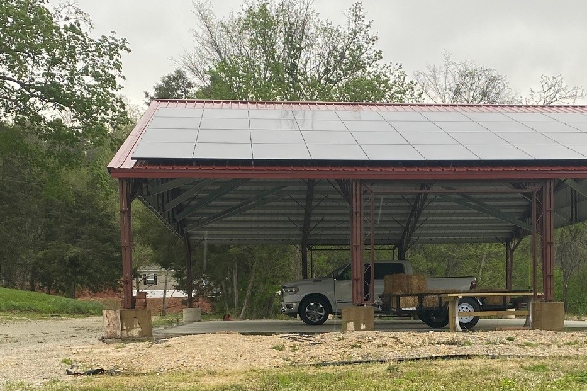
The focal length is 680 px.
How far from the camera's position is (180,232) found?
23.4m

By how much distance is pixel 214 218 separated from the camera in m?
20.5

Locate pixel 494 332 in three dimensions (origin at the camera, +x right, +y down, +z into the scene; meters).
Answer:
(4.22, 2.89, 14.42)

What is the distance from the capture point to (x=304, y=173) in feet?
50.1

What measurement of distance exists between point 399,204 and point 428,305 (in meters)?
6.07

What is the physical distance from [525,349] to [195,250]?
31123 mm

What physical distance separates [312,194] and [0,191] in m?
35.9

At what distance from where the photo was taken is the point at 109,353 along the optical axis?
11.6 metres

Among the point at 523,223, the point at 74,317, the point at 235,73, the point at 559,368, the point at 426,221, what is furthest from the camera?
the point at 235,73

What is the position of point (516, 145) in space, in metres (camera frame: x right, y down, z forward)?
(5.55, -1.26, 17.08)

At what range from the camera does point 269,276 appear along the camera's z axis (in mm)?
40495

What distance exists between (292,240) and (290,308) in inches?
247

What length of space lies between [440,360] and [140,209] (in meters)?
34.9

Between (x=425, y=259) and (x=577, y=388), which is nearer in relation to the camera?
(x=577, y=388)

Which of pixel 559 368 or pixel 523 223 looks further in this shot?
pixel 523 223

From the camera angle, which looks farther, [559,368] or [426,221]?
[426,221]

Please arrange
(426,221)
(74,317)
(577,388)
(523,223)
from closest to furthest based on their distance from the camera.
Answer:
(577,388) < (523,223) < (426,221) < (74,317)

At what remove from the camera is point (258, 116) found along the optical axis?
1967 cm

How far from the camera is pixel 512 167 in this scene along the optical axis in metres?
16.1

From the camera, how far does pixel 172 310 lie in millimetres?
57996

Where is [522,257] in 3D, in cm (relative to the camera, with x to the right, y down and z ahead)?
(1480, 398, 4431)

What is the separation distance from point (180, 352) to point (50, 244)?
4006 centimetres

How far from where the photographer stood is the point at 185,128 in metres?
17.5
